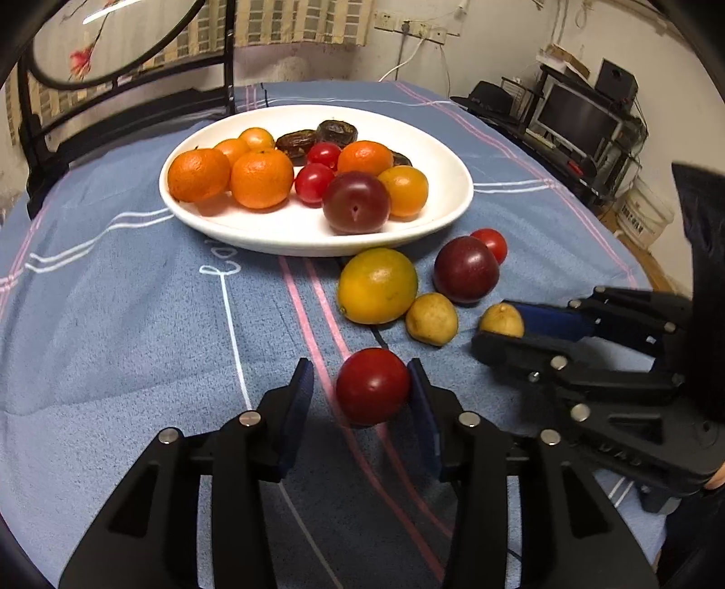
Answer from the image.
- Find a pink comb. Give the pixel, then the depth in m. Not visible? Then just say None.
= None
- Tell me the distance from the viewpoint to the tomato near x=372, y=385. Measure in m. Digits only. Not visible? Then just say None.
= 0.100
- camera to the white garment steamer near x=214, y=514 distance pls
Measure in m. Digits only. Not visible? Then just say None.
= None
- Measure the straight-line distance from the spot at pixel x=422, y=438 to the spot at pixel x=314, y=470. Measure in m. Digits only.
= 0.048
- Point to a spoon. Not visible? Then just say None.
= None
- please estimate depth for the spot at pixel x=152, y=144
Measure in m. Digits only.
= 0.259
